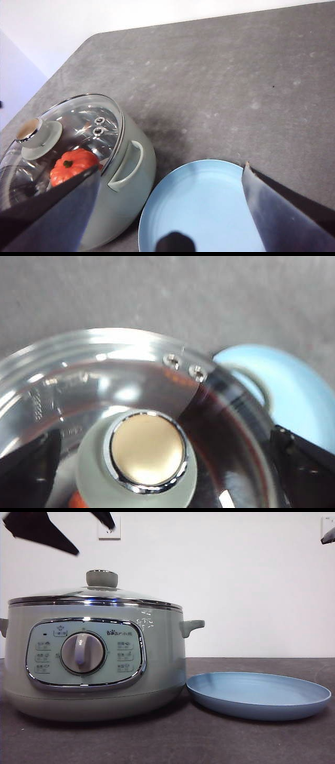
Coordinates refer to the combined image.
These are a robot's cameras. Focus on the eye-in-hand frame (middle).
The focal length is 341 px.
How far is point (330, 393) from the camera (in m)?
0.485
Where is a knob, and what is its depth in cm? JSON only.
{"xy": [146, 451], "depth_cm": 18.0}
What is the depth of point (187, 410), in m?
0.308
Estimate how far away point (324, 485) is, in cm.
9.6
